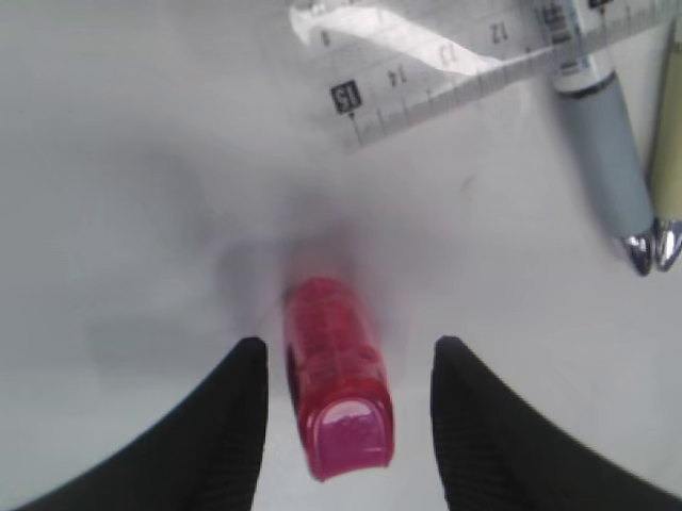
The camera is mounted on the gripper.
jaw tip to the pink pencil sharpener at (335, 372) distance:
0.023 m.
